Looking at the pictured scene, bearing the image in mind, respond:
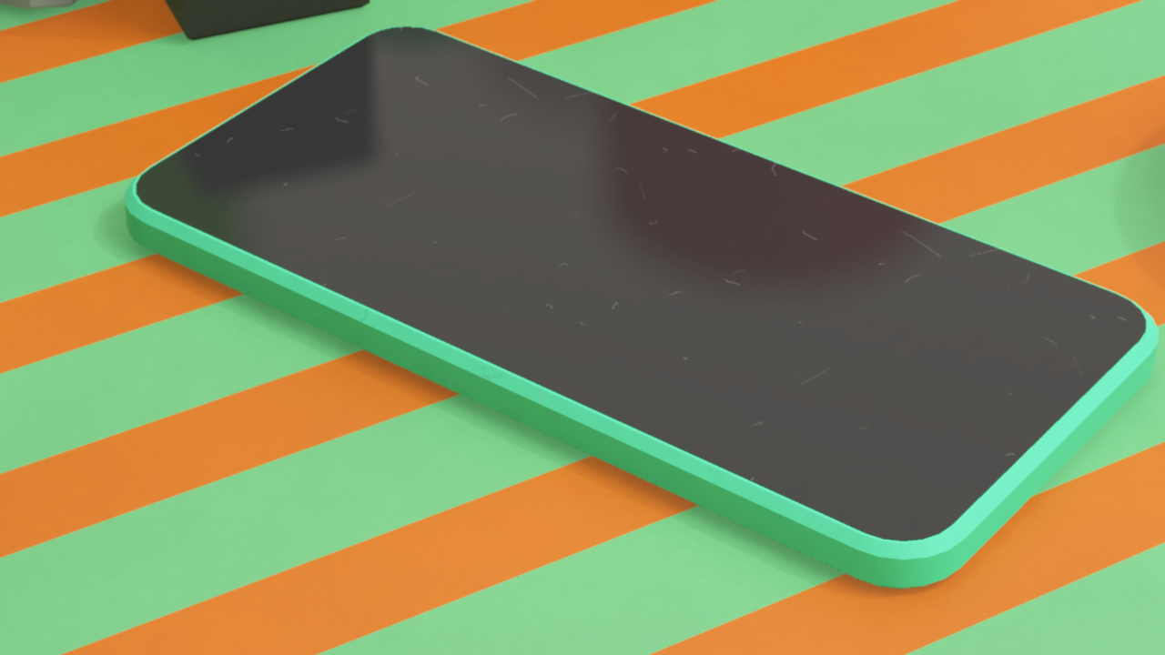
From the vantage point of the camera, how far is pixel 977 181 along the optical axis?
471mm

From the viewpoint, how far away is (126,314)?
440 millimetres

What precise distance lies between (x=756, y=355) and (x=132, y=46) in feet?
0.493

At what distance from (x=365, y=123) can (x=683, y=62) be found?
6.4cm

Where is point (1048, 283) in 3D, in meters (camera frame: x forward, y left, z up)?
(0.432, -0.071, 0.007)

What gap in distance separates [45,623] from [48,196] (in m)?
0.107

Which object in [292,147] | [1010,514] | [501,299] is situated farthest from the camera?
[292,147]

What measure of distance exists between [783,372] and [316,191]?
8.7 cm

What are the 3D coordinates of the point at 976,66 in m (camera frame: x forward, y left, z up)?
(0.501, -0.070, 0.046)

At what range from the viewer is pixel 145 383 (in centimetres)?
42.5

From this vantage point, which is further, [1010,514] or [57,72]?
[57,72]

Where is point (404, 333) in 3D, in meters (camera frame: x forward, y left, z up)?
(0.423, 0.027, -0.001)

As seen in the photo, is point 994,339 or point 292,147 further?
point 292,147

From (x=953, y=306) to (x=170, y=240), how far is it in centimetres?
12.3

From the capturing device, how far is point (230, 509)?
40.1cm

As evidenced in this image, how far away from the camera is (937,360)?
1.363 ft

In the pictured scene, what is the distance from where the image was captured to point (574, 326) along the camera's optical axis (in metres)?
0.423

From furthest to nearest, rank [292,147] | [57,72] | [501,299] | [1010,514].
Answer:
[57,72], [292,147], [501,299], [1010,514]

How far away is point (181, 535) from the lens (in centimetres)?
39.6

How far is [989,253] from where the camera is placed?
0.438 metres

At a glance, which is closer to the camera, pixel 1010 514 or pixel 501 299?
pixel 1010 514

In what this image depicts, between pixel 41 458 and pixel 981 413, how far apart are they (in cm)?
13.6

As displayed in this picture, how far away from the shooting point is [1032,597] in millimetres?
385
